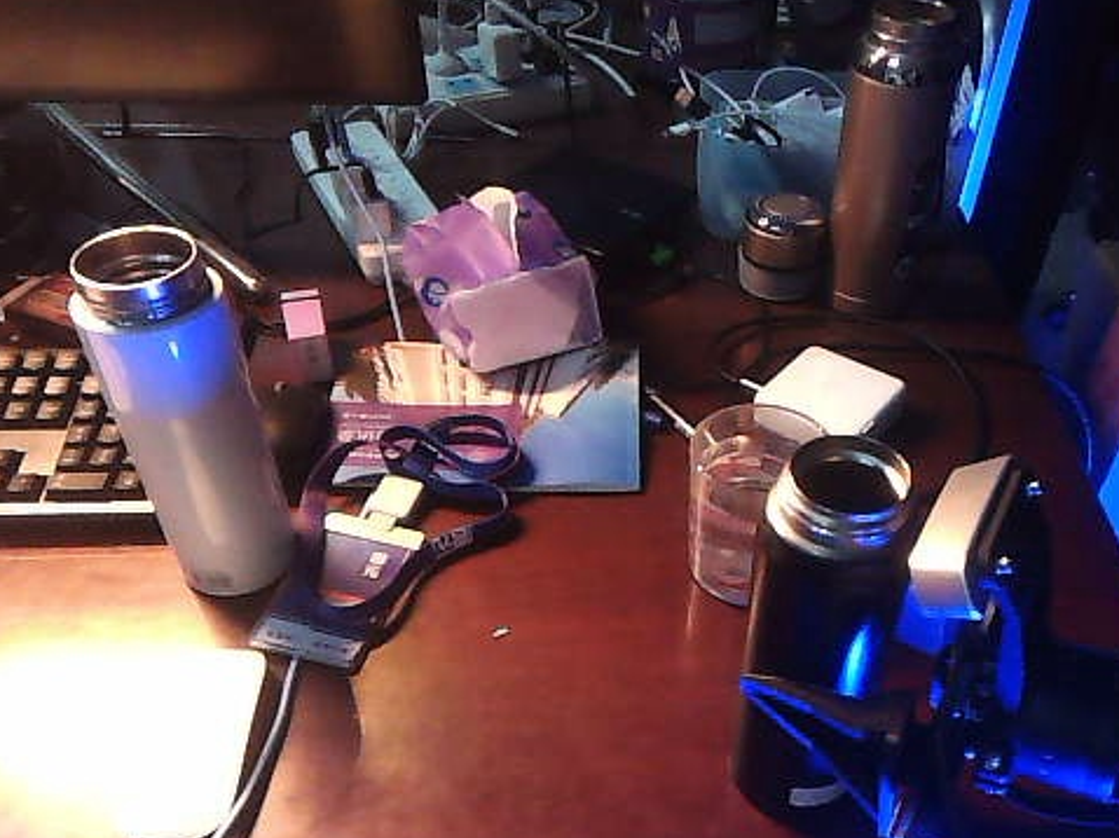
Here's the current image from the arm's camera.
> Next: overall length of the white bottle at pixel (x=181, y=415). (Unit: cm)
Roughly 20.6cm
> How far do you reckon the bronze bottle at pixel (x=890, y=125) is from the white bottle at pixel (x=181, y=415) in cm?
Roughly 50.1cm
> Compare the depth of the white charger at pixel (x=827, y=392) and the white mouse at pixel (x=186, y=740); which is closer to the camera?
The white mouse
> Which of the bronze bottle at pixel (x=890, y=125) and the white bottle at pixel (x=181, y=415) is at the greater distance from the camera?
The bronze bottle
